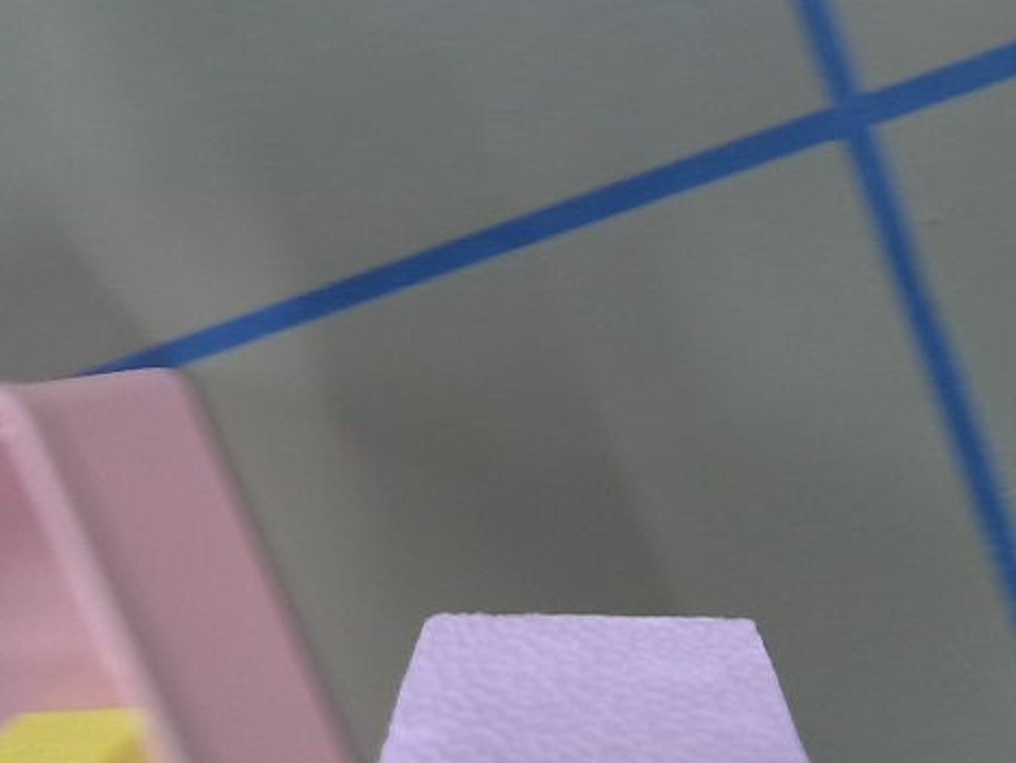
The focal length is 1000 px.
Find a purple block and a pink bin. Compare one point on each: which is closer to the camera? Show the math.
Purple block: pixel (541, 723), depth ≈ 11.4 cm
Pink bin: pixel (37, 547), depth ≈ 37.4 cm
Compare the depths: 11.4 < 37.4
Closer: purple block
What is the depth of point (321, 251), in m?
0.343
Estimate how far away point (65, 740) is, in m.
0.351
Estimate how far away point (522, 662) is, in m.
0.124
